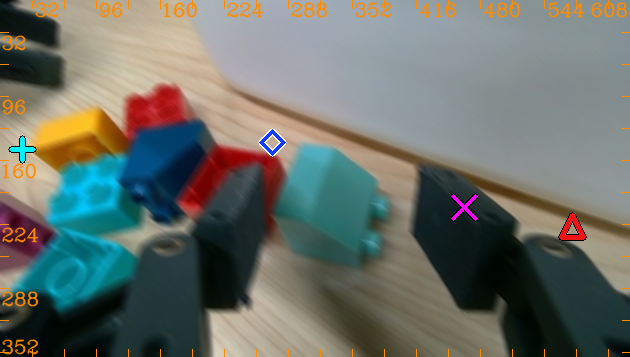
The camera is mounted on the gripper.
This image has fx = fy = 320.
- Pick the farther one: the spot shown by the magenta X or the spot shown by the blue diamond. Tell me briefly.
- The spot shown by the blue diamond, I'd say.
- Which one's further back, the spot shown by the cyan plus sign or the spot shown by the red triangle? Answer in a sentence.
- The farther one is the spot shown by the cyan plus sign.
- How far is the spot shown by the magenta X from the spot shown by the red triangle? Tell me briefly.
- approx 73 mm
